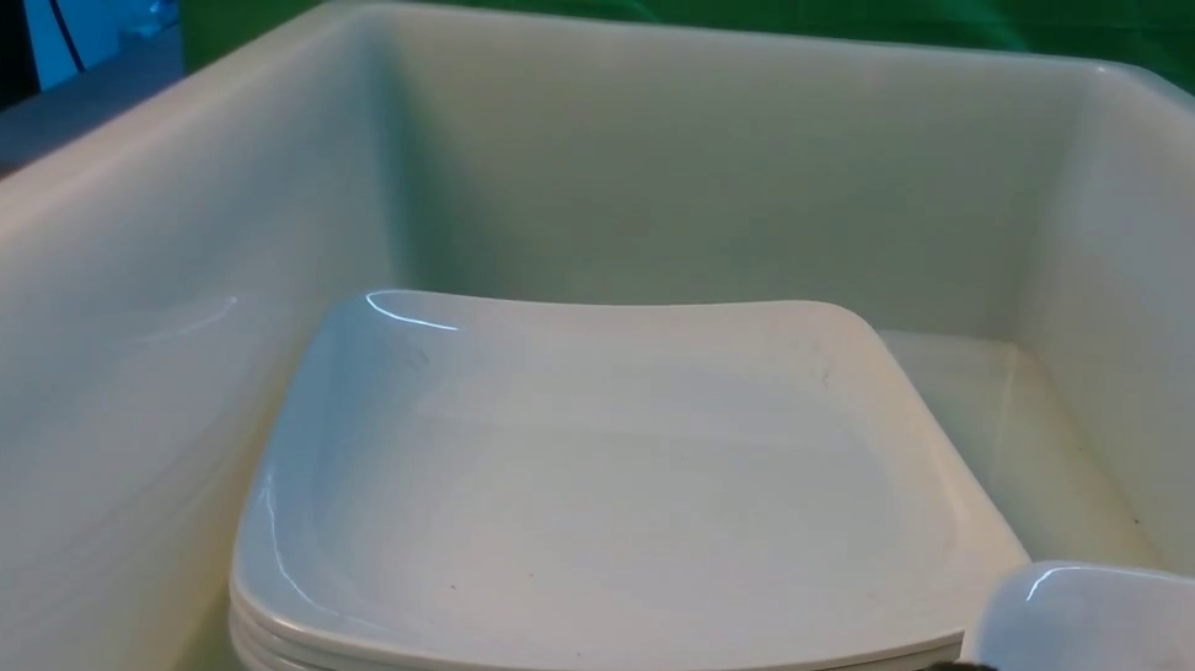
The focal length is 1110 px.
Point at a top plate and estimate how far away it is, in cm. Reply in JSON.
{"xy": [588, 493], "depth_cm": 37.8}
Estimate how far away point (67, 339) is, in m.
0.280
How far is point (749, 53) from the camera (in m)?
0.518
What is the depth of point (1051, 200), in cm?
55.1
